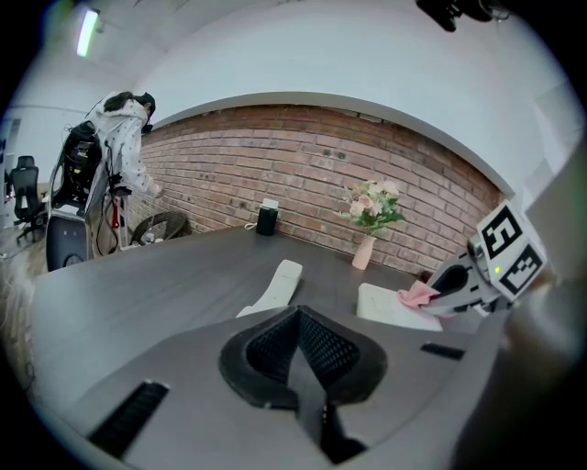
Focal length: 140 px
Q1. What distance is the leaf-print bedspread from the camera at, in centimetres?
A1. I can't answer that: there isn't a leaf-print bedspread in the photo.

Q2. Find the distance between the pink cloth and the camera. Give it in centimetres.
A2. ~16.7 centimetres.

